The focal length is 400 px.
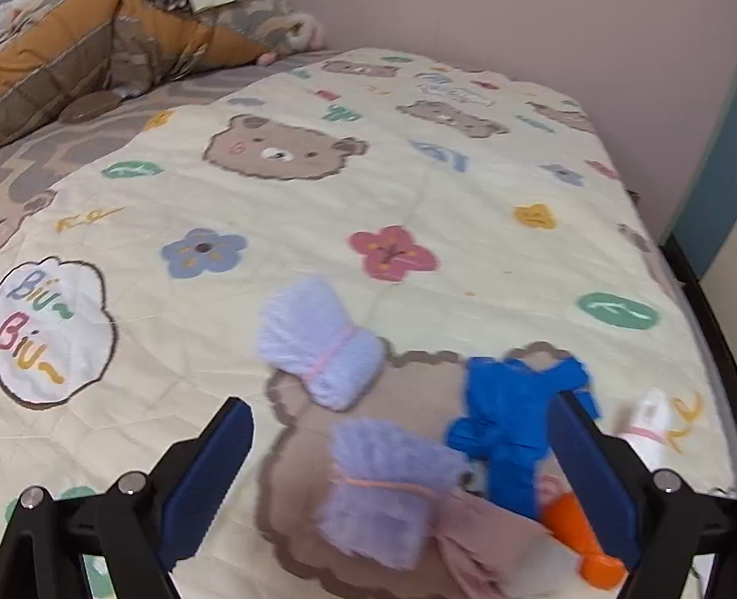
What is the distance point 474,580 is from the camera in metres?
0.165

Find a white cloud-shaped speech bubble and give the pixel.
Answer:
[46,331]

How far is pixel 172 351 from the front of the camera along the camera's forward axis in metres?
0.261

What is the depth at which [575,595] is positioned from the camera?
154 mm

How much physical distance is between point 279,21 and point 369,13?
16.29 inches

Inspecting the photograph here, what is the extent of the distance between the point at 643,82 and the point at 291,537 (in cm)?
169.8

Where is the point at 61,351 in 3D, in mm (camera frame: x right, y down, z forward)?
(-236, 41, 235)

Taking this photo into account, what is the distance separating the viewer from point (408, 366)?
272mm

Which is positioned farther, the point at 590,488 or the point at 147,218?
the point at 147,218

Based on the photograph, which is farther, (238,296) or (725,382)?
(725,382)

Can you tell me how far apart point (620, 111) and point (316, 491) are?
5.385 ft

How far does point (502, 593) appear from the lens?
0.155 meters

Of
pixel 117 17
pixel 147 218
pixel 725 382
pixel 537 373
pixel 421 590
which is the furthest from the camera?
pixel 725 382

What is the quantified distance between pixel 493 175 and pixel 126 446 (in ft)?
1.780

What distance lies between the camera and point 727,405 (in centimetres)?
28.7

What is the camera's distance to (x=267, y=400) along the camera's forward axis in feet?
0.799

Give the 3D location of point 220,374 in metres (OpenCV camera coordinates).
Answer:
(-0.100, 0.050, 0.253)

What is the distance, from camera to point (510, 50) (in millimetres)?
1203
